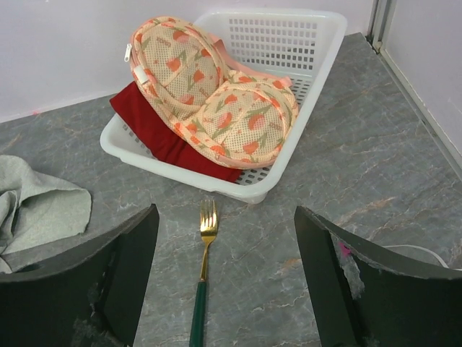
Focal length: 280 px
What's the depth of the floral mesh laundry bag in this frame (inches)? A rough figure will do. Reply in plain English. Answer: 17 inches or so.
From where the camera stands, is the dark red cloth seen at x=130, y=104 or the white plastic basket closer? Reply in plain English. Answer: Looks like the dark red cloth.
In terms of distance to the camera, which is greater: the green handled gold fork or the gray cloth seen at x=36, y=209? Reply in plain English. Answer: My answer is the gray cloth.
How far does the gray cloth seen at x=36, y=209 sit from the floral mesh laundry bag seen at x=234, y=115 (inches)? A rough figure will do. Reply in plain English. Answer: About 15 inches, straight-line.
